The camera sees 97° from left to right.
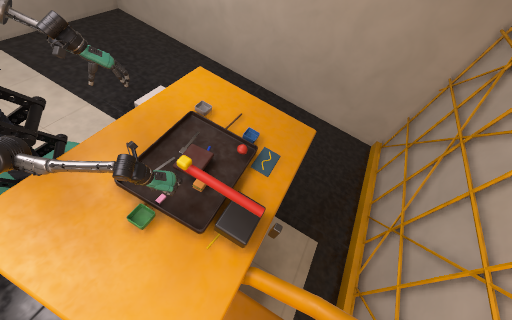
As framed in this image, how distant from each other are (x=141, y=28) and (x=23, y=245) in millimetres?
3001

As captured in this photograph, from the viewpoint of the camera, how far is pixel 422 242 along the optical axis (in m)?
1.25

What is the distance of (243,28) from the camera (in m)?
2.43

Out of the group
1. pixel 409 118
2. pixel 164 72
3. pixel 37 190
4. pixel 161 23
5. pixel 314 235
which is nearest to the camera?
pixel 37 190

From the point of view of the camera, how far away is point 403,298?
1169mm

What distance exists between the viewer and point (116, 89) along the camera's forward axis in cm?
218.1

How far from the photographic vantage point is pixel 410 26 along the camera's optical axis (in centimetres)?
180.5

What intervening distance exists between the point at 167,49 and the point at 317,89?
1.86 meters

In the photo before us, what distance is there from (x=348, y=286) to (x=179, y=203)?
132.4 cm

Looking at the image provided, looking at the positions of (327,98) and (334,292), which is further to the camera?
(327,98)

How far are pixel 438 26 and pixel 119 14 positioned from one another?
349.0 centimetres

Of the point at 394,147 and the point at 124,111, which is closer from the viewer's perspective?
the point at 124,111

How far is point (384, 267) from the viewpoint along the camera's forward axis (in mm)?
1431

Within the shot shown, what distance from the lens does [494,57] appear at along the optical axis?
1552 millimetres

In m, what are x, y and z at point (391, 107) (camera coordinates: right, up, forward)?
(1.355, 0.525, 2.270)

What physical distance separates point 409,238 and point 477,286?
44.4cm

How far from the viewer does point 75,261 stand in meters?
0.71

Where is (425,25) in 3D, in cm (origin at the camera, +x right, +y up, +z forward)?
(131.5, 104.3, 176.2)

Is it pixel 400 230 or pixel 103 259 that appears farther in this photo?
pixel 400 230

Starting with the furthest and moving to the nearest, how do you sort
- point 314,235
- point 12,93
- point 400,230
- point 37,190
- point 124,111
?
1. point 124,111
2. point 314,235
3. point 400,230
4. point 12,93
5. point 37,190

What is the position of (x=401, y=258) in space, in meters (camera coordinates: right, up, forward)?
(0.833, -0.564, 1.300)

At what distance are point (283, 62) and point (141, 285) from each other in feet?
7.80

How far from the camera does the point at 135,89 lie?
224.3 centimetres
